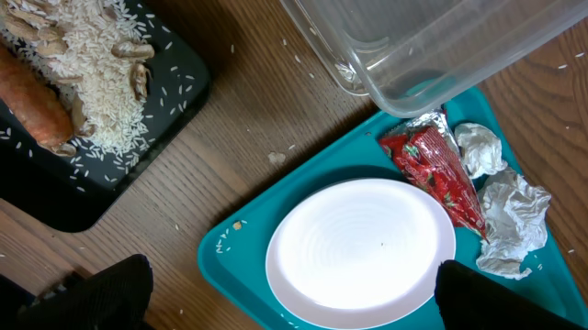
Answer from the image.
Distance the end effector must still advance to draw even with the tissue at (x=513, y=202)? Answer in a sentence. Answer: The tissue at (x=513, y=202) lies ahead of the gripper tips, along the gripper axis, by 143 mm.
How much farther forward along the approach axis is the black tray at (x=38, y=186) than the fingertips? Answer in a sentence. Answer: Depth-wise, along the approach, the black tray at (x=38, y=186) lies in front of the fingers by 145 mm.
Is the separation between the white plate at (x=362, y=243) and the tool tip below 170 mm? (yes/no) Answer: No
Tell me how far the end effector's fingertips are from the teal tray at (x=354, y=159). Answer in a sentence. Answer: From the end effector fingertips to the teal tray at (x=354, y=159) it is 186 mm.
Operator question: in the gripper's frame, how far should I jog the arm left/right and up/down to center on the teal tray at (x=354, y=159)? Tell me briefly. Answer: Shift 53 mm right and 41 mm down.
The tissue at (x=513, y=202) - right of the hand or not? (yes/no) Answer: Yes
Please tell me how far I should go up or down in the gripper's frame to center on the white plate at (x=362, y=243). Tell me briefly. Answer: Shift 131 mm down.
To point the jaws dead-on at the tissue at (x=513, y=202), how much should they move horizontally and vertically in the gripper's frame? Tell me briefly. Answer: You'd move 187 mm right and 67 mm down.
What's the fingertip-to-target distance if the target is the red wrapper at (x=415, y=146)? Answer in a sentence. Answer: The distance separating the red wrapper at (x=415, y=146) from the fingertips is 183 mm.
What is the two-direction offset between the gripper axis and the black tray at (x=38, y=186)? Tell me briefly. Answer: Shift 217 mm left and 54 mm down.
